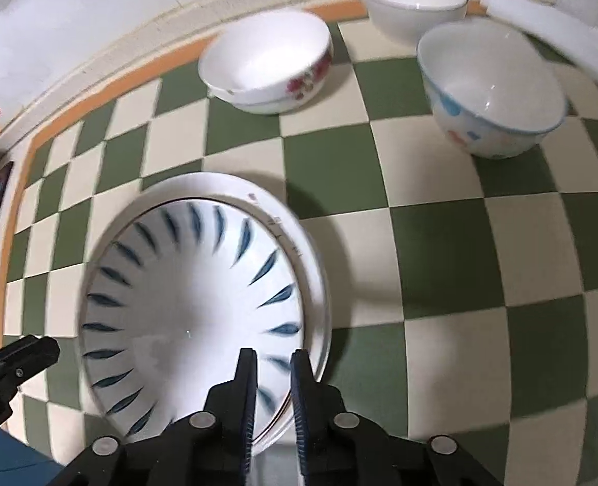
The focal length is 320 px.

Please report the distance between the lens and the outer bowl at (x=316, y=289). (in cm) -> 17.8 cm
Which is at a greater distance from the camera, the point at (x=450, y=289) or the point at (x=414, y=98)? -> the point at (x=414, y=98)
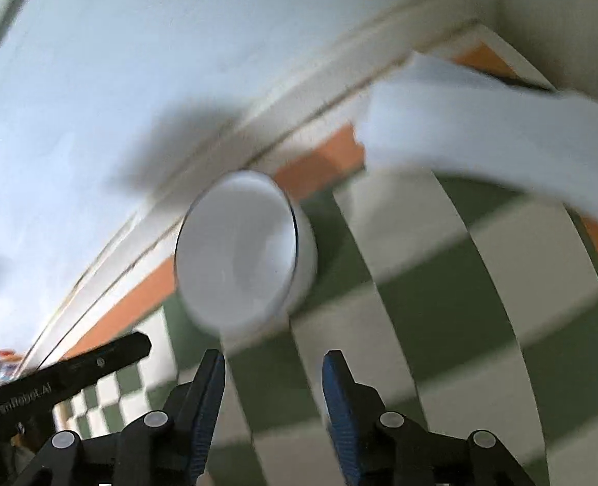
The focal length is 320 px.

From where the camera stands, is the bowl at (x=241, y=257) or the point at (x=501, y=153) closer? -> the point at (x=501, y=153)
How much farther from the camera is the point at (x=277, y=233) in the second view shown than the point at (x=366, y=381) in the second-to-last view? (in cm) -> 7.1 cm
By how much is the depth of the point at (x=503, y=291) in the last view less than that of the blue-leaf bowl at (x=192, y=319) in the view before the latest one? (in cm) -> 4.7 cm
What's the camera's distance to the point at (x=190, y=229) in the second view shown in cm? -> 24.1 cm
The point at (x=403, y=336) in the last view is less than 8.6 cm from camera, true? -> no
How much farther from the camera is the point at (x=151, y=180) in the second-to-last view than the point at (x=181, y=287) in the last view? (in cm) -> 5.8 cm
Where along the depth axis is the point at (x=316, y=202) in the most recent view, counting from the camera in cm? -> 25.5 cm
